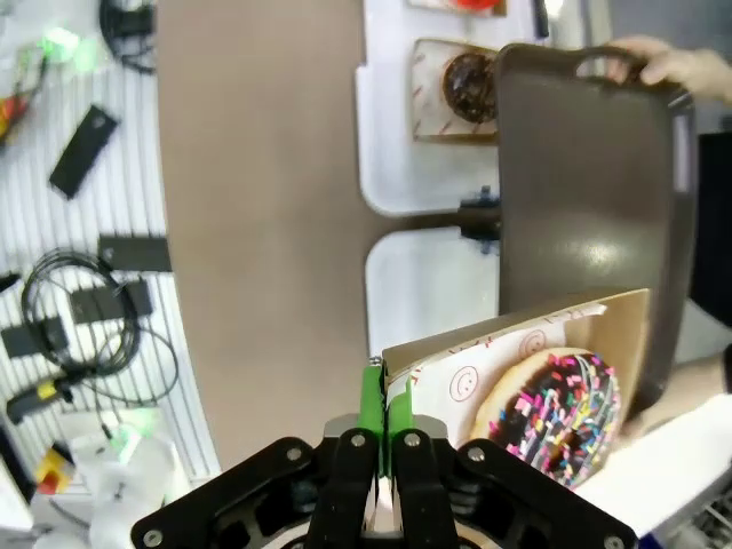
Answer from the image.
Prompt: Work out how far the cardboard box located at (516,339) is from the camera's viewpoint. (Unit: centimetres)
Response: Roughly 17.5 cm.

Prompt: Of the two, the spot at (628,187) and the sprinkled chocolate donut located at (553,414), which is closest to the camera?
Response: The sprinkled chocolate donut located at (553,414) is nearer.

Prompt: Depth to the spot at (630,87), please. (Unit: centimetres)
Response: It's 32.0 cm away.

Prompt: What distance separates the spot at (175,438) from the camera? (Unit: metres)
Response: 0.703 m or so.

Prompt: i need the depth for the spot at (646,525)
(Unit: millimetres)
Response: Roughly 1059 mm from the viewpoint.

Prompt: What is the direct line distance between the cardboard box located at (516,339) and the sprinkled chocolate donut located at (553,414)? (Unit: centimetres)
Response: 4.1 cm

